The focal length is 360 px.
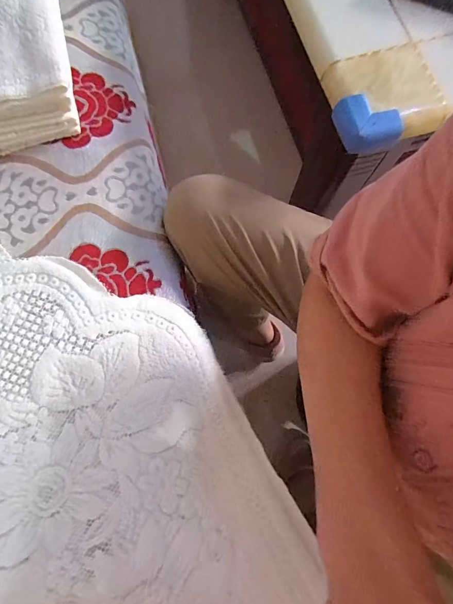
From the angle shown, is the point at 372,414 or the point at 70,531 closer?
the point at 372,414

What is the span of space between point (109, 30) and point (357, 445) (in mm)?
670

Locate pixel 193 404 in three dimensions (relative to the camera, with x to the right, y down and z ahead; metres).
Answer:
(-0.039, 0.117, 0.423)

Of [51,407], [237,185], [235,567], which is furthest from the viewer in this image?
[237,185]

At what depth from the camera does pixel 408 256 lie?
232 millimetres

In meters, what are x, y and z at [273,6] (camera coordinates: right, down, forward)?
(0.079, -0.504, 0.578)

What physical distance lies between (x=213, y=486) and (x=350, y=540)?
193mm

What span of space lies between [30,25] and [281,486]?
635mm

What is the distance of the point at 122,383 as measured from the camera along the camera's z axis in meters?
0.405

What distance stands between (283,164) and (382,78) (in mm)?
575

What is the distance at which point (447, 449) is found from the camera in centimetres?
24.7

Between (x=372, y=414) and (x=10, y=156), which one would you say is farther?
(x=10, y=156)

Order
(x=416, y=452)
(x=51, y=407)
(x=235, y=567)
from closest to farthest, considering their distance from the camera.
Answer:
(x=416, y=452), (x=235, y=567), (x=51, y=407)

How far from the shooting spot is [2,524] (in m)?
0.365

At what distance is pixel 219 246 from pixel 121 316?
14.8 centimetres

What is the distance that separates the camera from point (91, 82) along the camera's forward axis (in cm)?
51.2

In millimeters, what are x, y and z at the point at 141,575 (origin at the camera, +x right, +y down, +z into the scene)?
(-82, 259, 355)

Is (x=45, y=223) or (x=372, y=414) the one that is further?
(x=45, y=223)

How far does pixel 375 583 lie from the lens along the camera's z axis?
0.209 meters

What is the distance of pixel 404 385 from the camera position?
27.2 cm

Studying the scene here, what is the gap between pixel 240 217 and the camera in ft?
1.397

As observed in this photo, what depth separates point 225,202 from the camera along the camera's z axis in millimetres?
426

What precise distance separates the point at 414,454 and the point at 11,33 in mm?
638
